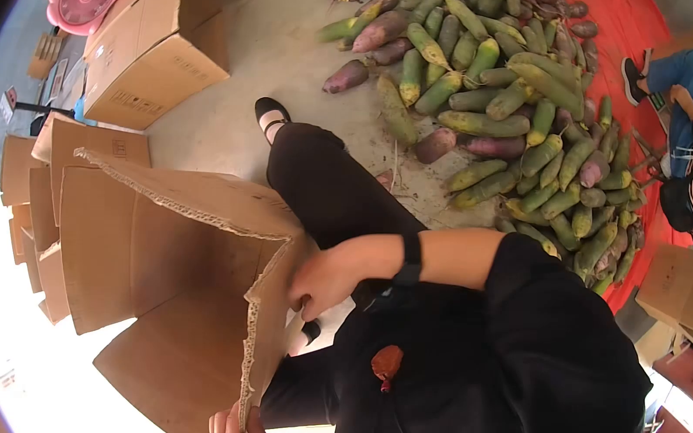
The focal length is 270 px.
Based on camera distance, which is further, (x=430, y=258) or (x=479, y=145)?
(x=479, y=145)

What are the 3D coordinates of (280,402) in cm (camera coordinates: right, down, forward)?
(-13.4, 35.4, 41.3)

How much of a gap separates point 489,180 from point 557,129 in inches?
11.25

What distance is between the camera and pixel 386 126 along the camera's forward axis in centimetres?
71.2

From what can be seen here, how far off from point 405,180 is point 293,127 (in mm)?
422

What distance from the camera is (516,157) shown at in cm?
62.1

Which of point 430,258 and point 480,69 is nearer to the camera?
point 430,258

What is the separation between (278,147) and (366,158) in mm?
396

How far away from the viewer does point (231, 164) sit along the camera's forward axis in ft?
2.59

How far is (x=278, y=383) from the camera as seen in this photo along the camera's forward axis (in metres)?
0.43

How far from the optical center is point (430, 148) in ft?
2.18

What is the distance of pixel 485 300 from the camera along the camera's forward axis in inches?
9.74

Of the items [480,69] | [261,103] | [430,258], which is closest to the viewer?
[430,258]

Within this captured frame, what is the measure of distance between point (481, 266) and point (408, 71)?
0.58 m

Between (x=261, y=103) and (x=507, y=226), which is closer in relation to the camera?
(x=507, y=226)

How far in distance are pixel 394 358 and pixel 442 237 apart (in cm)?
13.3

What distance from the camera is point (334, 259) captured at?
0.28m

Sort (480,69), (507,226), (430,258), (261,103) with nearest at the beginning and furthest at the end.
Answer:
(430,258) → (480,69) → (507,226) → (261,103)

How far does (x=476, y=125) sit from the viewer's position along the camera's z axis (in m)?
0.60

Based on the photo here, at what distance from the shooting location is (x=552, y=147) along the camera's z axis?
53.8cm

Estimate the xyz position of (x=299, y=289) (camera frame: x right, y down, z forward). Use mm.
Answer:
(-57, 87, 313)

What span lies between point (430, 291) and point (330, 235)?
17.0cm

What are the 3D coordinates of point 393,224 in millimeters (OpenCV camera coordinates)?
(71, 12, 406)
